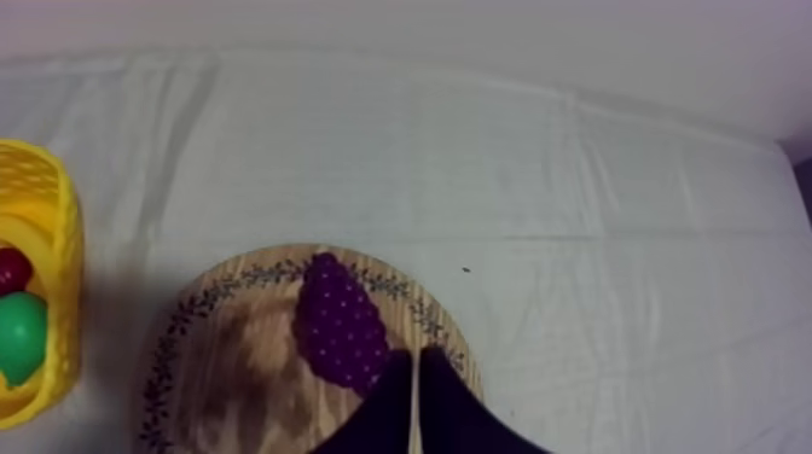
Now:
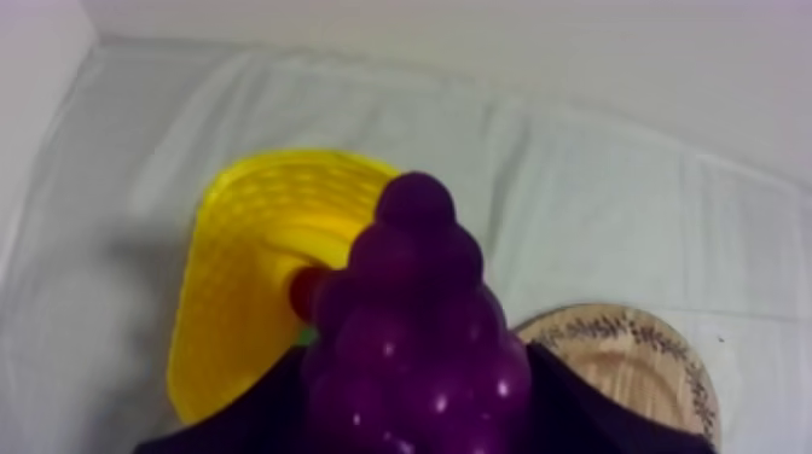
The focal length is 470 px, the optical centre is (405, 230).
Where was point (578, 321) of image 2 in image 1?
[255, 267]
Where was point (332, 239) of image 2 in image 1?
[17, 219]
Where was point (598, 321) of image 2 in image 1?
[281, 265]
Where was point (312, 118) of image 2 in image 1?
[16, 113]
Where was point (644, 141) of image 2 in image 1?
[347, 72]
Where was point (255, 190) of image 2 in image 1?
out of view
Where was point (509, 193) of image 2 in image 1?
[181, 148]
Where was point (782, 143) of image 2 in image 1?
[528, 48]
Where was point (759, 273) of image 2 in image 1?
[507, 190]
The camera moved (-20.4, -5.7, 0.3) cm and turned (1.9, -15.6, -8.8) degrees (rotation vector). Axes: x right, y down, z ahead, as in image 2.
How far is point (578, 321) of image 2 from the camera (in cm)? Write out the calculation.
Match in image 1: (255, 267)
Lens distortion: too large to triangulate
Depth by eye ≈ 45.4 cm
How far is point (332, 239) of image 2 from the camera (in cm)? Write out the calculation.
Match in image 1: (17, 219)
Lens distortion: too large to triangulate
Depth by eye ≈ 43.1 cm
